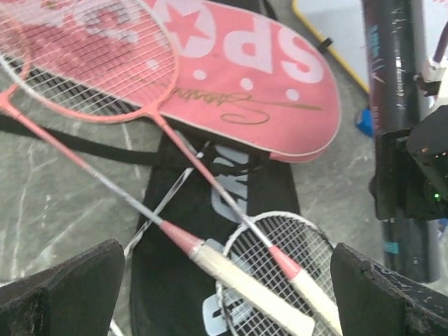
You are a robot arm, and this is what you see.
The pink cover at (x=255, y=94): left or right of the hand?
[A] left
[B] right
=> B
Is 50 cm more than the distance from the fingertips to the dark tube at (x=394, y=24)?
[A] No
[B] Yes
=> B
Robot self-check: advance 20 cm in gripper direction; still short of the pink cover at (x=255, y=94)?
[A] No
[B] Yes
=> B
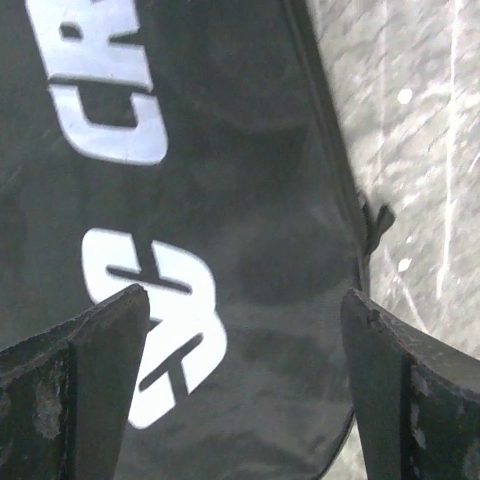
The black cover at (x=110, y=137): left or right of the hand?
[A] left
[B] right
=> A
Robot self-check: advance 7 cm in gripper direction; still short of the black cover at (x=110, y=137)?
[A] Yes
[B] No
=> A
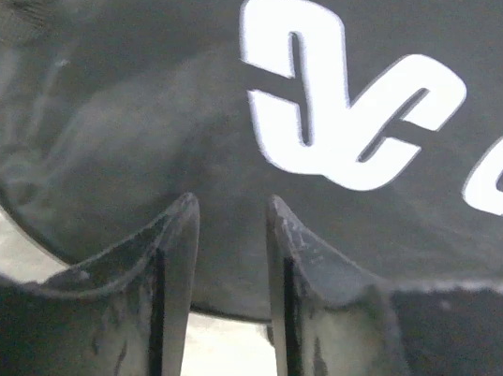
The black cover at (x=125, y=43): left or right of the hand?
[A] left
[B] right
=> A
Robot self-check: advance 8 cm in gripper direction; still short of the black cover at (x=125, y=43)?
[A] No
[B] Yes
=> A
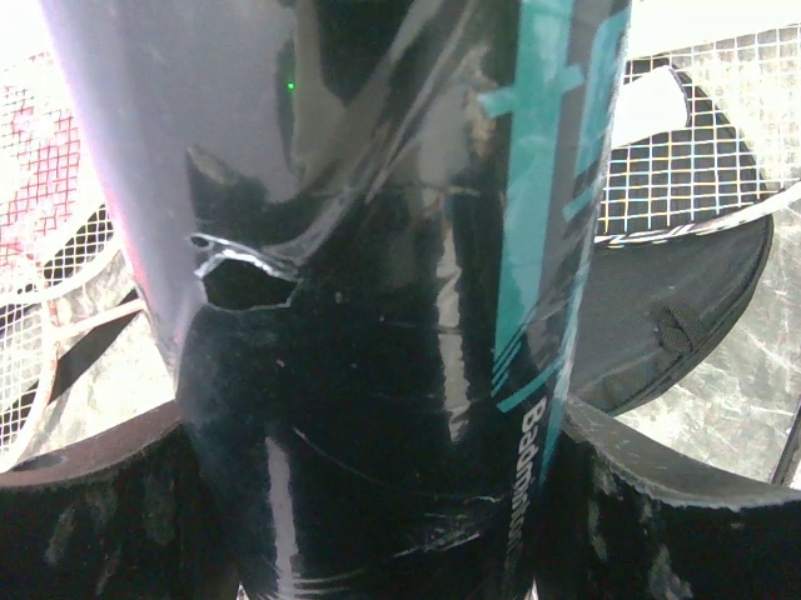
The black cover at (x=668, y=290): left or right of the hand?
[A] left
[B] right
=> B
Robot self-check: advance 4 cm in gripper direction; still short of the black cover at (x=668, y=290)?
[A] No
[B] Yes
=> B
